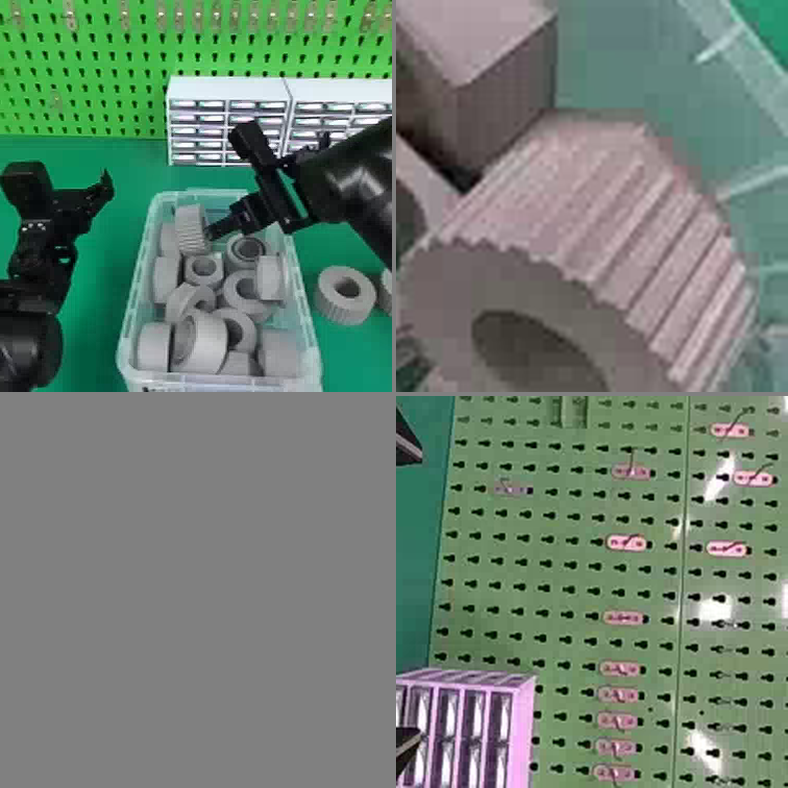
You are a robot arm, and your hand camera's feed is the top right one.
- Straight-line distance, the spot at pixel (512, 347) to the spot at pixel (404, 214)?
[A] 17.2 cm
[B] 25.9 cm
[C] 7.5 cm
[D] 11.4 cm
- C
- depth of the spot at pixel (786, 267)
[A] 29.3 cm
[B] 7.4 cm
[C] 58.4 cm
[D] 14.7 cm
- A
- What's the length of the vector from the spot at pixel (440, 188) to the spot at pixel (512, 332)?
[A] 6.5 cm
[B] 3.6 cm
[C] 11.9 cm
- A
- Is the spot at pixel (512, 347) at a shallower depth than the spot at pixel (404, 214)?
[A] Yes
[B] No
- A
